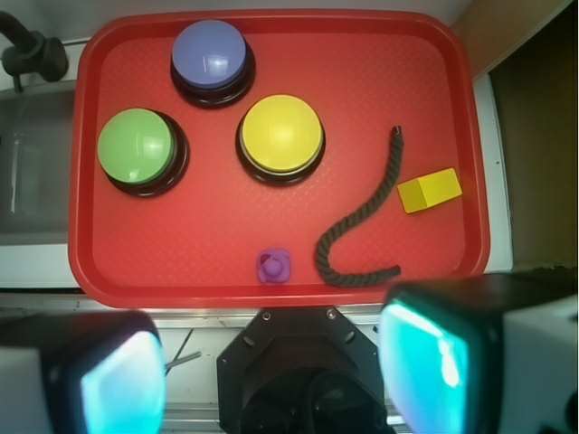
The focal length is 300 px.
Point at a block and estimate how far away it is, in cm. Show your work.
Position in the image: (429, 191)
Opposite edges: (401, 200), (459, 181)
Size in pixels = √((459 − 401)² + (200 − 181)²) = 61 px
Actual size ≈ 6.5 cm
Distance = focal length × actual size / size in pixels = 300 × 6.5 / 61 = 32.0 cm
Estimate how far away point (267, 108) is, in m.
0.275
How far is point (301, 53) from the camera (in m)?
0.320
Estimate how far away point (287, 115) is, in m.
0.276
